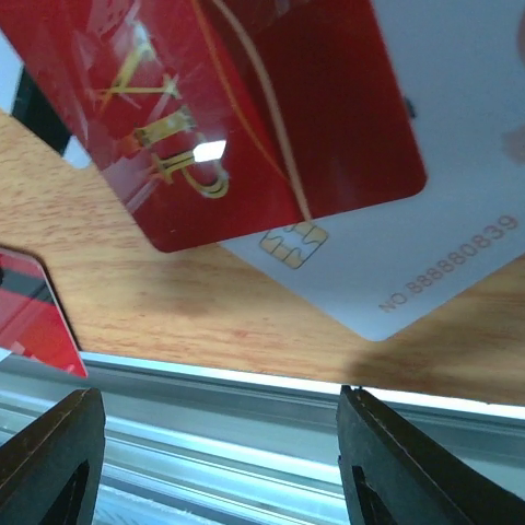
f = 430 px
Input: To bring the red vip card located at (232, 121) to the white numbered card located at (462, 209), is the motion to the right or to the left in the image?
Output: right
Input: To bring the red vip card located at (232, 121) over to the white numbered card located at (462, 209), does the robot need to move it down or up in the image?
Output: down
